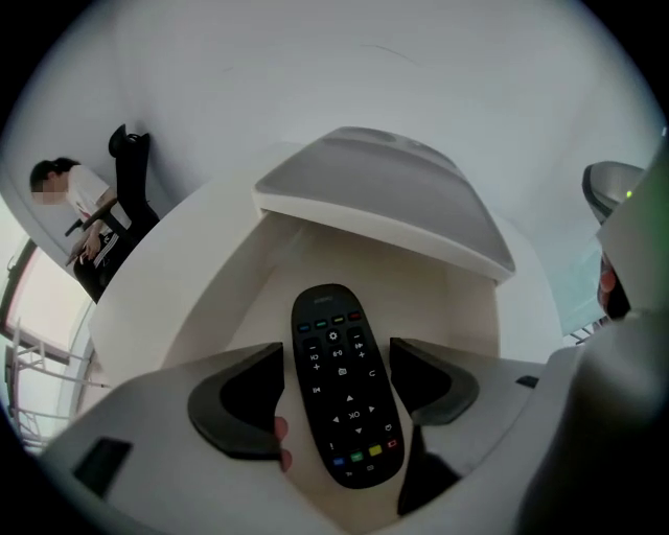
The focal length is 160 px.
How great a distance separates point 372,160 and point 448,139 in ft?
1.036

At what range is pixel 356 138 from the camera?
0.536 ft

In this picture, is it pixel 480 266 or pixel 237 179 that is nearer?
pixel 480 266

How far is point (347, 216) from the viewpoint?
82 millimetres

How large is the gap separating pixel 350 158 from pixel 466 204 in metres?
0.105

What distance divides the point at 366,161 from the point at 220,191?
0.263m

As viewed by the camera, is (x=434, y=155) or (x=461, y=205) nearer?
(x=461, y=205)

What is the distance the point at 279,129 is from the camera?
0.355 meters

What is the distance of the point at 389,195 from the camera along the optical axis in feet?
0.292

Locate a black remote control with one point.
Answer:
[345, 402]

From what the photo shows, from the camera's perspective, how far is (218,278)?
0.276 feet

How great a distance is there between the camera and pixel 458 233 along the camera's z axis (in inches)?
3.07

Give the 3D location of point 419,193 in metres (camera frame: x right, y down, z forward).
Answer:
(0.059, -0.051, 0.097)

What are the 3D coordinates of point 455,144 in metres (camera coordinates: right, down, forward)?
(0.268, -0.274, 0.250)

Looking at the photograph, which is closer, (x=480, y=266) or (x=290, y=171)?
(x=480, y=266)

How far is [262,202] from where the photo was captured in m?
0.090

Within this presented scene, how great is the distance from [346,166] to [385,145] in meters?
0.099

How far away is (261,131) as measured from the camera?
37.0 cm
